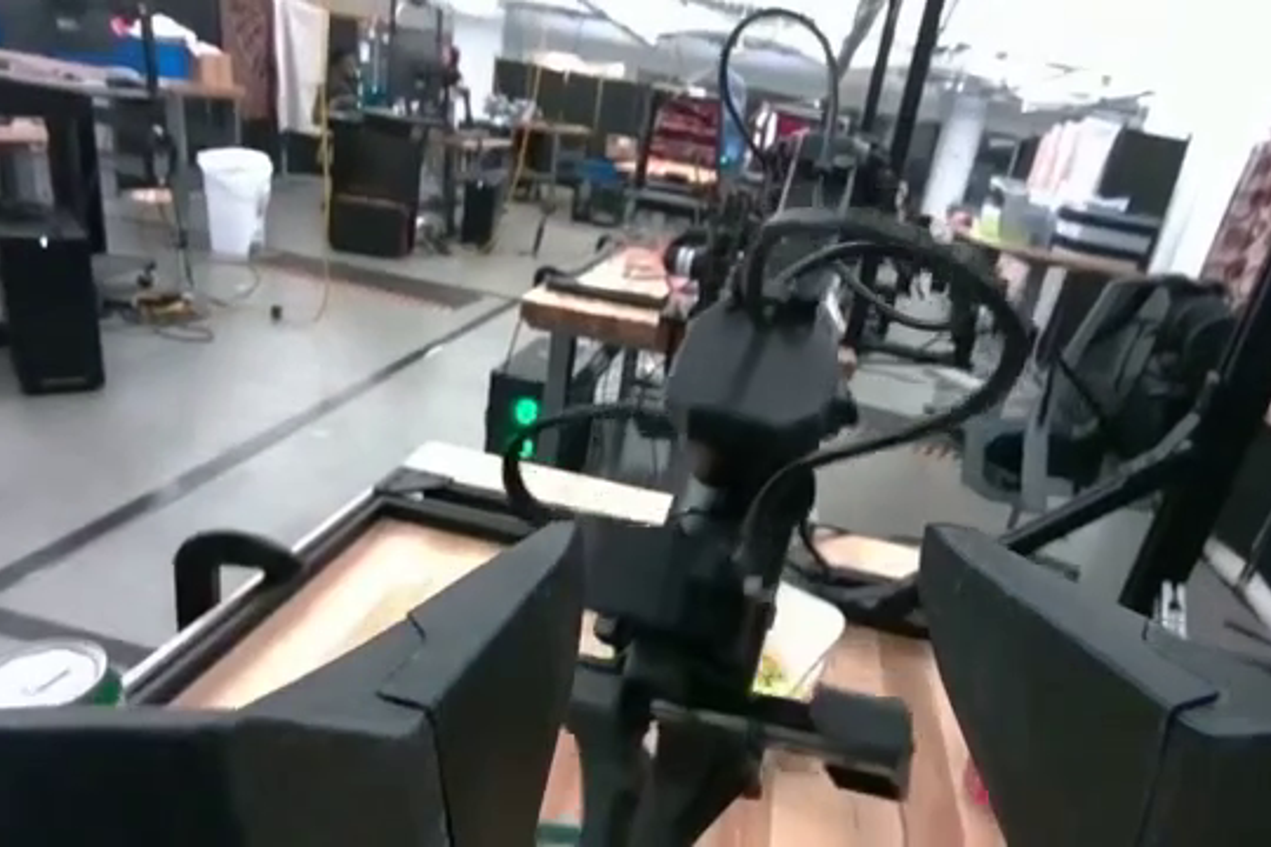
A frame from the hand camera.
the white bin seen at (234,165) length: 0.67m
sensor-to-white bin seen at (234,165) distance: 4.74m
